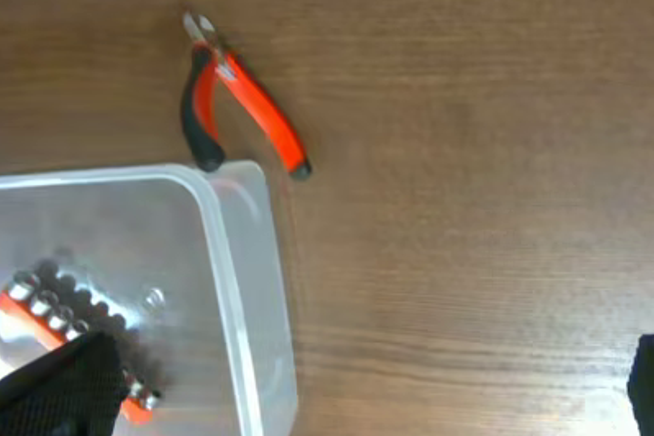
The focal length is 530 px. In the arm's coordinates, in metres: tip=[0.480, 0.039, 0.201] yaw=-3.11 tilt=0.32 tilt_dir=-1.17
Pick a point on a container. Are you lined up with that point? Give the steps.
Container: pixel (151, 236)
Where the gripper would land: (417, 177)
Gap right in the picture: about -0.162 m
Gap up in the picture: about -0.041 m
Picture right, in the arm's axes = (cos(yaw), sin(yaw)) = (cos(-3.11), sin(-3.11)) = (-1.000, -0.032)
Picture up, in the arm's axes = (-sin(yaw), cos(yaw)) = (0.032, -1.000)
Move = gap right * picture right + gap up * picture up = -0.162 * (-1.000, -0.032) + (-0.041) * (0.032, -1.000) = (0.161, 0.046) m
New position = tip + move = (0.480, 0.039) + (0.161, 0.046) = (0.641, 0.085) m
Distance to move = sqrt(0.161^2 + 0.046^2) = 0.167 m
Lined up (within 0.02 m)? 0.167 >= 0.02, so no
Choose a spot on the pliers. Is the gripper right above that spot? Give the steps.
Pliers: pixel (217, 64)
Where the gripper would land: (417, 177)
Gap right in the picture: about -0.113 m
Gap up in the picture: about 0.064 m
Picture right, in the arm's axes = (cos(yaw), sin(yaw)) = (cos(-3.11), sin(-3.11)) = (-1.000, -0.032)
Picture up, in the arm's axes = (-sin(yaw), cos(yaw)) = (0.032, -1.000)
Move = gap right * picture right + gap up * picture up = -0.113 * (-1.000, -0.032) + 0.064 * (0.032, -1.000) = (0.115, -0.060) m
New position = tip + move = (0.480, 0.039) + (0.115, -0.060) = (0.595, -0.021) m
Distance to move = sqrt(0.115^2 + (-0.060)^2) = 0.130 m
Lined up (within 0.02 m)? 0.130 >= 0.02, so no
